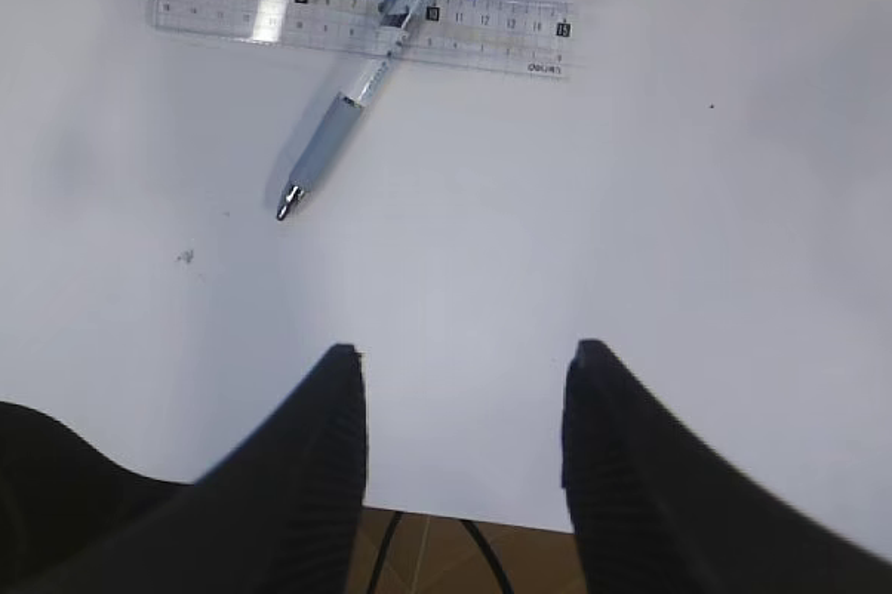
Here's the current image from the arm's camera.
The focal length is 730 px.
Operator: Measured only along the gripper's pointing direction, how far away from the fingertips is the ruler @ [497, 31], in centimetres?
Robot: Approx. 19 cm.
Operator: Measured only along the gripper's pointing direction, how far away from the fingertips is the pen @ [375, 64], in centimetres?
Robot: Approx. 18 cm.
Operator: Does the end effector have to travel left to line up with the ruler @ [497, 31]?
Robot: No
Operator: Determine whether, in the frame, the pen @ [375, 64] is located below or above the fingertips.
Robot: The pen @ [375, 64] appears above the fingertips in the frame.
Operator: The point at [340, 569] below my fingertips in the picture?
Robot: Yes.
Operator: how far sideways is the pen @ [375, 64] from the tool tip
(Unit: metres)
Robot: It's 0.03 m to the left.
